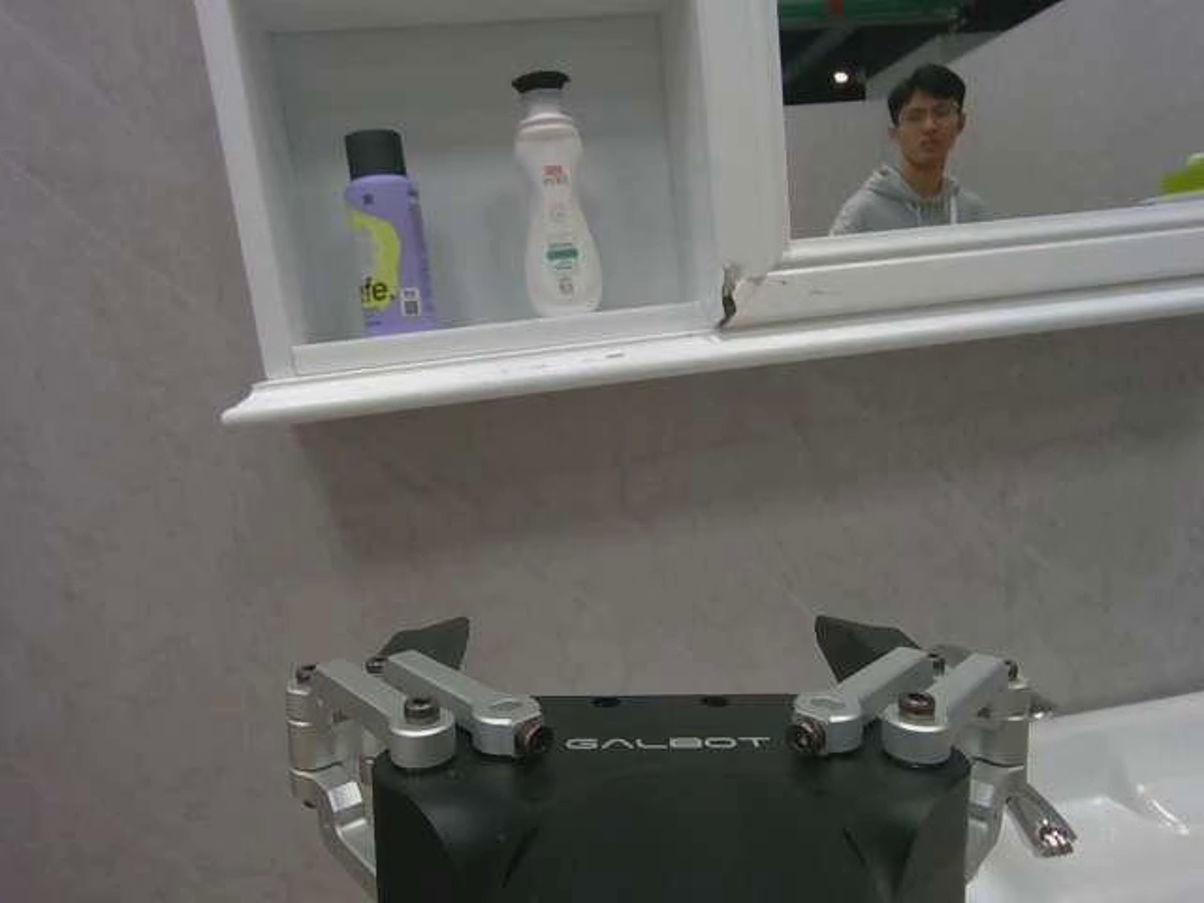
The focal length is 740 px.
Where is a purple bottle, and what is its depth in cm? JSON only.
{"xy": [386, 230], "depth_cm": 44.5}
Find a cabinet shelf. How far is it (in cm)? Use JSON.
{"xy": [473, 369], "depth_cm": 44.4}
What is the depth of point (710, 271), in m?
0.47
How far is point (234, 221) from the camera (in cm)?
51.1
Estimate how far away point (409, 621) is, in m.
0.58
